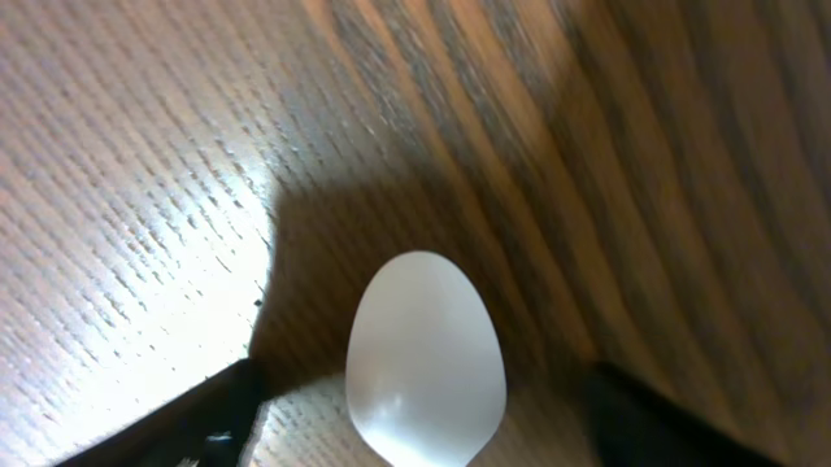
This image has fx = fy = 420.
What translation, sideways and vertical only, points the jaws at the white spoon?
It needs 0.1 inches right and 0.3 inches up.
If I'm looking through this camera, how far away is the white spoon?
Roughly 3.5 inches.
